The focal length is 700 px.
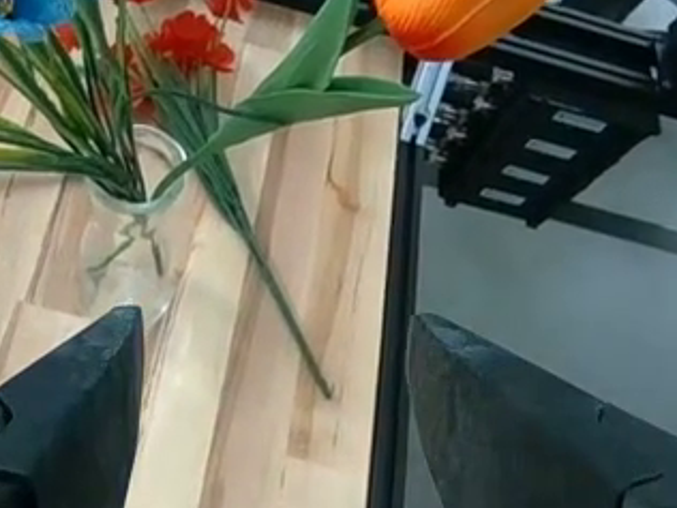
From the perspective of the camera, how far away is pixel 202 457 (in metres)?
0.39

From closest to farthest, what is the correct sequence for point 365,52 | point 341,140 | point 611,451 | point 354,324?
point 611,451 < point 354,324 < point 341,140 < point 365,52

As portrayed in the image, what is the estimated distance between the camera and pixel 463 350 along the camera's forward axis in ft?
0.31

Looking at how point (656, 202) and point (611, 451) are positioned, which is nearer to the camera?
point (611, 451)

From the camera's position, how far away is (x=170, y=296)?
0.42m

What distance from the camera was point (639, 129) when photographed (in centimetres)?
63.5

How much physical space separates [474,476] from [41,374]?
0.176 feet

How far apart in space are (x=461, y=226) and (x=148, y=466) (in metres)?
1.32

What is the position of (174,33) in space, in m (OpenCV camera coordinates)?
(-0.113, -0.152, 0.460)

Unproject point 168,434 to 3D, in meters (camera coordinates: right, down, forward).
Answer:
(-0.097, 0.102, 0.387)

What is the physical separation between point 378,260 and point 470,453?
15.57 inches

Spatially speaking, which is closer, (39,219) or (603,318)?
(39,219)

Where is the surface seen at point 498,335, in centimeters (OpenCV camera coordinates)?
(32.3, 16.8, 152.6)

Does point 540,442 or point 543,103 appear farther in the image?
point 543,103

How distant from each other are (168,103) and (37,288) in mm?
152

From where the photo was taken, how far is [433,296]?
4.966 feet

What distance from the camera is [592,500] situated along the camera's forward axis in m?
0.07

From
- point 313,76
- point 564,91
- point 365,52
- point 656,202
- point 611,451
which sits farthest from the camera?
point 656,202

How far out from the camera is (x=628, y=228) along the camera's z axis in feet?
5.88

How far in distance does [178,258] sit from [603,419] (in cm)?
38.2

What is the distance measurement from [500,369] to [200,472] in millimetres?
328

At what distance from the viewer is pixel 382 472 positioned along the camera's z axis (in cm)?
41.9

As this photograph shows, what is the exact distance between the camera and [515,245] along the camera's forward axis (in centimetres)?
165.2
